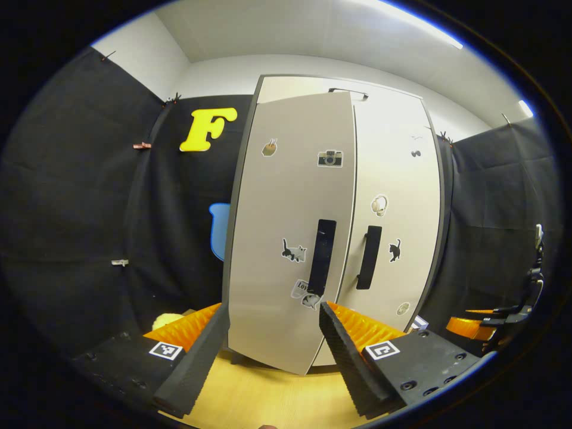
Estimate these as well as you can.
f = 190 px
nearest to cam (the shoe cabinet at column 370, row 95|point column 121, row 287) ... the shoe cabinet at column 370, row 95
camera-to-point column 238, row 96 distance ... 87.4cm
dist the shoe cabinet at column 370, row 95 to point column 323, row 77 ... 15.4cm
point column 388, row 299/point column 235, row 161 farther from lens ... point column 235, row 161
